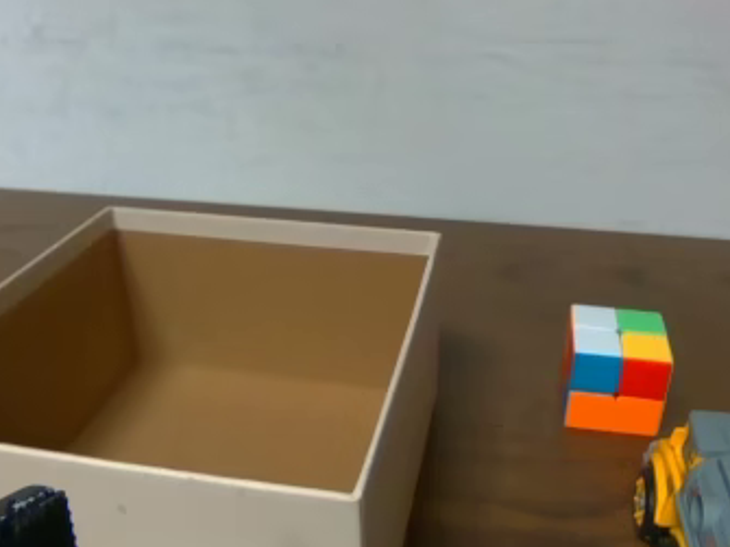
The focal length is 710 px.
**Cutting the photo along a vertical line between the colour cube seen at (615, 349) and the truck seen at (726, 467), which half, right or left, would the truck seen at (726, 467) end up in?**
Right.

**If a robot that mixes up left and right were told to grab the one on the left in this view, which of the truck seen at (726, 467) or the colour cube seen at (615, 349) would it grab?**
The truck.

